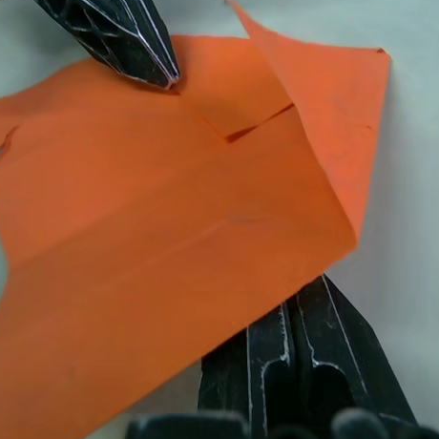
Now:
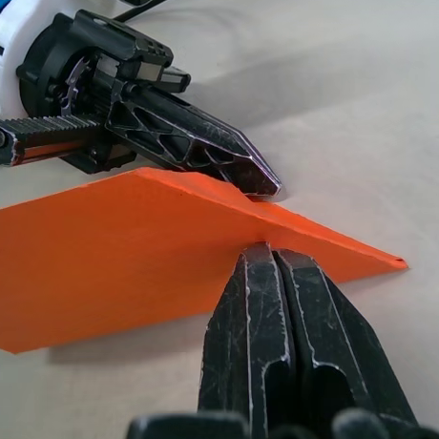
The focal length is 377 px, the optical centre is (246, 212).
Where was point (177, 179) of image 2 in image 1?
moved
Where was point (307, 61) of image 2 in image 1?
out of view
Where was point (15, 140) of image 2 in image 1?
out of view
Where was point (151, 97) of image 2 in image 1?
out of view
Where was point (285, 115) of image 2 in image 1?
out of view
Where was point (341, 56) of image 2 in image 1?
out of view
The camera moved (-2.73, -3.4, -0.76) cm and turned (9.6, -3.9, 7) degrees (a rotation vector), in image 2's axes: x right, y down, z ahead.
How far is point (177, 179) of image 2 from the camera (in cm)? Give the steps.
Match in image 1: it moved, so can't triangulate
Depth by eye ≈ 9.8 cm
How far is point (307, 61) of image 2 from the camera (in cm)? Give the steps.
Match in image 1: out of view, so can't triangulate
Depth by eye ≈ 21.4 cm
